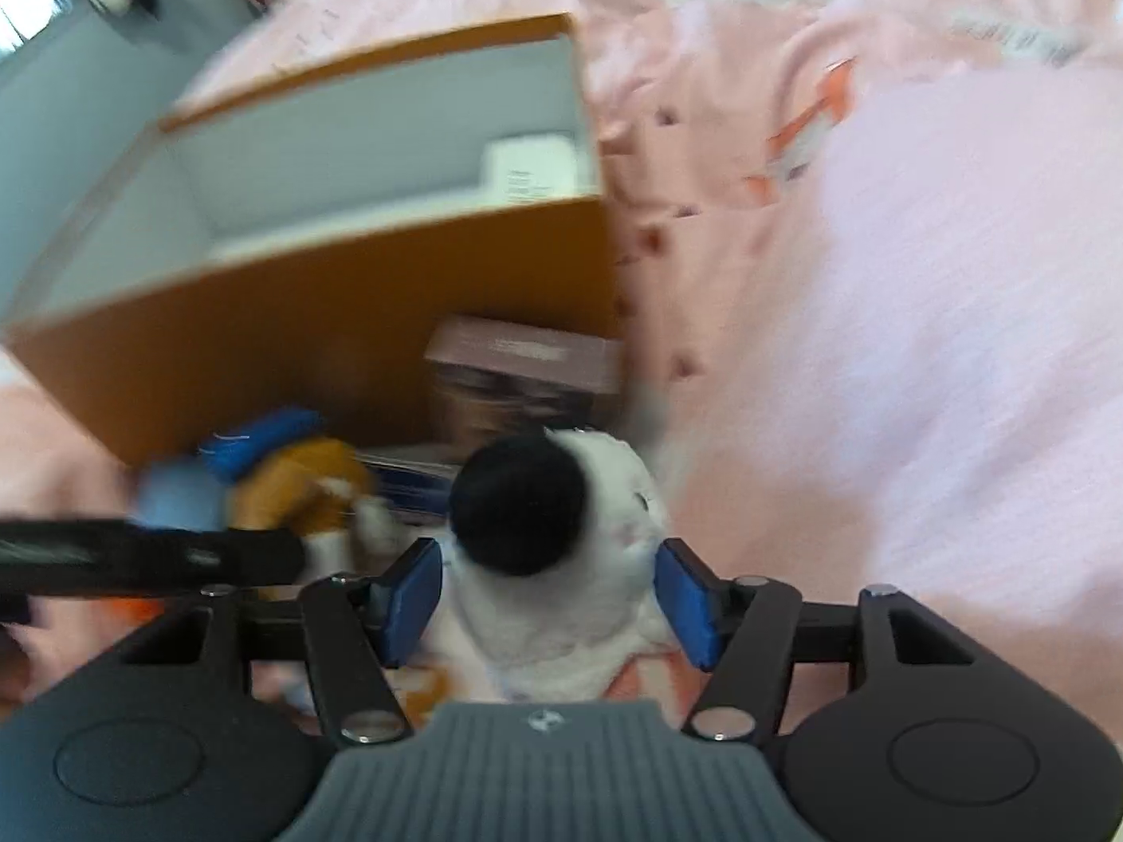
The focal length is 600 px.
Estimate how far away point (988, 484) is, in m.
0.104
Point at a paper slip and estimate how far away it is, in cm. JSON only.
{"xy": [528, 174], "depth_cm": 33.3}
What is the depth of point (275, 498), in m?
0.197
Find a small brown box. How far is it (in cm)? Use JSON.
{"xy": [528, 377], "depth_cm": 18.5}
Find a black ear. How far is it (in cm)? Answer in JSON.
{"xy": [552, 537], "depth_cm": 13.0}
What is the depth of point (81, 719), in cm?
4.5
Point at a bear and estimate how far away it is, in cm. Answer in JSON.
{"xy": [297, 481], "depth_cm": 20.0}
